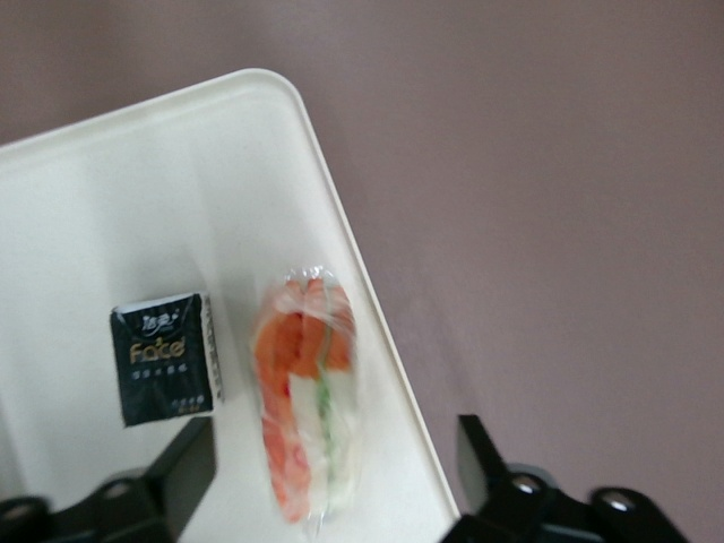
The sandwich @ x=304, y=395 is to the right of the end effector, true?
No
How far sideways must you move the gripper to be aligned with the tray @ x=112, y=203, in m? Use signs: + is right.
-0.167
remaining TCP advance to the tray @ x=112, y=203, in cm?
15.6
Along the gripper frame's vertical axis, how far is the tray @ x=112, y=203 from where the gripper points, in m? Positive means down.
-0.082
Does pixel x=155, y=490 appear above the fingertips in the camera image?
No
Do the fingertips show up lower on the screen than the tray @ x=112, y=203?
Yes
